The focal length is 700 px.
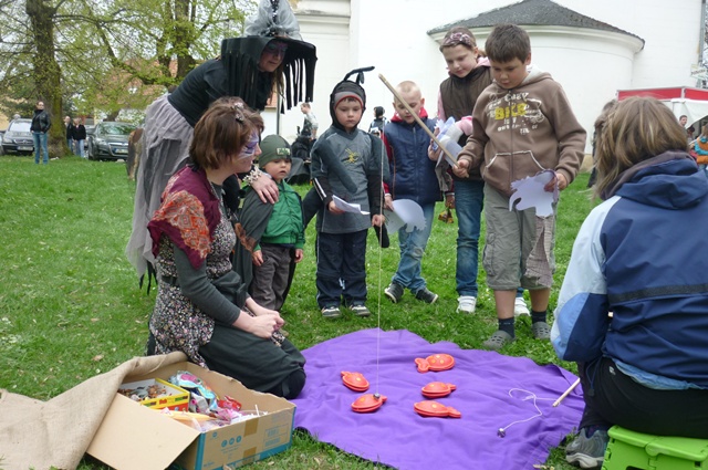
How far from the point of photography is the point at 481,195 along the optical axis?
205 inches

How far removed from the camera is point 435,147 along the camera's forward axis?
5336 millimetres

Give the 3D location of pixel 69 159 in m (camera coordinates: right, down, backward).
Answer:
(-8.86, -2.34, -21.89)

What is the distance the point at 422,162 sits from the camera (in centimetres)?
553

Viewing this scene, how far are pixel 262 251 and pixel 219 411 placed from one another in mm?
1796

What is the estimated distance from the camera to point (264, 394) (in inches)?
122

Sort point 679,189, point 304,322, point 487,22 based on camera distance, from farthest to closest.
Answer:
point 487,22, point 304,322, point 679,189

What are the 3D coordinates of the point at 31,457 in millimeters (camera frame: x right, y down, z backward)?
(-1208, 833, -2637)

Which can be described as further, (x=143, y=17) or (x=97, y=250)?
(x=143, y=17)

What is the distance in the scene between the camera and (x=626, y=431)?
259 cm

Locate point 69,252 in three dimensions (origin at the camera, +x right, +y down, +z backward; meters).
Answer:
(-2.86, 0.18, -7.05)

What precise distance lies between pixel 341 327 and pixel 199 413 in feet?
6.58

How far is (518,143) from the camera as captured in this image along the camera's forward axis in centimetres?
441

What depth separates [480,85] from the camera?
203 inches

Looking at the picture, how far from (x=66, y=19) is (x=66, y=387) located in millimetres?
20241

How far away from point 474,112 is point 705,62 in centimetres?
2216

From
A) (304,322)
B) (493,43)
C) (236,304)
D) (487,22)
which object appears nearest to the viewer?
(236,304)

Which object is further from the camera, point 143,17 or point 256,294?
point 143,17

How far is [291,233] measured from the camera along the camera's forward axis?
188 inches

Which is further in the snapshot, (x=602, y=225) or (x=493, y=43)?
(x=493, y=43)

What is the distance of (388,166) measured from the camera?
17.9ft

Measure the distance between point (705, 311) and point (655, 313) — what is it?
160 mm

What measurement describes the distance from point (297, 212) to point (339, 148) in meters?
0.60
